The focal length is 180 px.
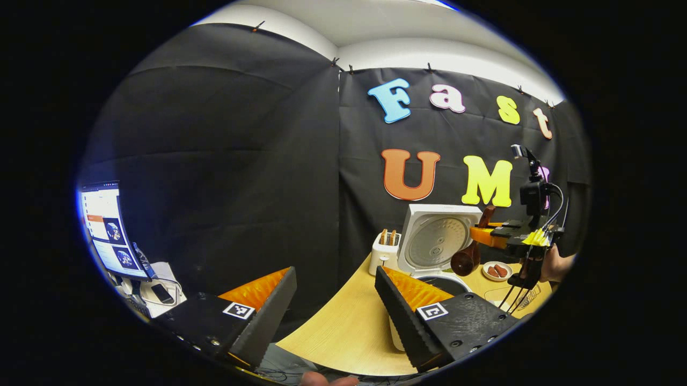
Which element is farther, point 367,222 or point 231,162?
point 367,222

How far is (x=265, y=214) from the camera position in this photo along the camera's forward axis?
65.4 centimetres

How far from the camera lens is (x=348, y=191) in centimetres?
97.1

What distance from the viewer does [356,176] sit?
0.940 m

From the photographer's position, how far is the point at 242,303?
7.1 centimetres

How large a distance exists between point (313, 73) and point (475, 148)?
1.004m

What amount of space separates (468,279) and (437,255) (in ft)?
1.127

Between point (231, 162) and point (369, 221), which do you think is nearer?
point (231, 162)

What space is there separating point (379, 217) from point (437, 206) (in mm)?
556

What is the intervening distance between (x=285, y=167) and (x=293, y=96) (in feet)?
1.292

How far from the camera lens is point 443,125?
0.752m

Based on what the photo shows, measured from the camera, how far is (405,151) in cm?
85.3

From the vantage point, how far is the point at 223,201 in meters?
0.513

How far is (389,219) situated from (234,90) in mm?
1004

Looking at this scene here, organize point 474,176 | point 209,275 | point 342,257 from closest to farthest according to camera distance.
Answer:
point 209,275, point 474,176, point 342,257

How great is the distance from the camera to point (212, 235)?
483 mm

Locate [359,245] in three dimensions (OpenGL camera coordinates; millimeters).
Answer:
(103, -346, -984)

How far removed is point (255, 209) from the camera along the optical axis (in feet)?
2.030

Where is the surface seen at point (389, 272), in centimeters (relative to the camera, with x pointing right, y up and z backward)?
(4.0, -7.5, -12.9)

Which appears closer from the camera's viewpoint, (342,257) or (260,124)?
(260,124)

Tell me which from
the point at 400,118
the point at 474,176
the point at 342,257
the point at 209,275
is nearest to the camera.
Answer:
the point at 209,275

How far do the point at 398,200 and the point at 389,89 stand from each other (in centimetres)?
76.4

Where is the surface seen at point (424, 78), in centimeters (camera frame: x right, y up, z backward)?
(50.9, 82.5, -72.8)
